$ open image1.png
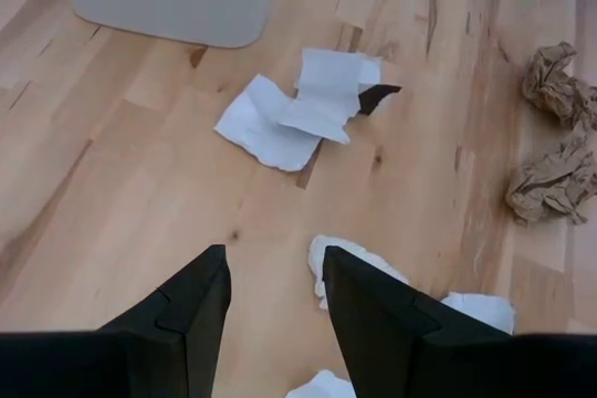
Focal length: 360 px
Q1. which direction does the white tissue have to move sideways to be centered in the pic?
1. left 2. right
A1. 1

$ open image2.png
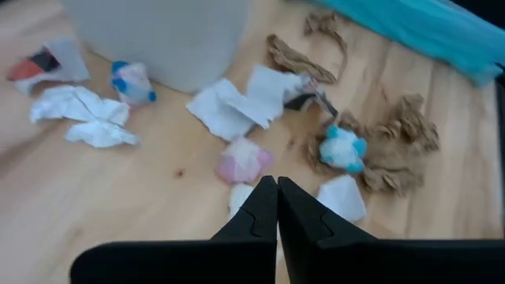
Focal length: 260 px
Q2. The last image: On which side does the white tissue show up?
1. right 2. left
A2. 2

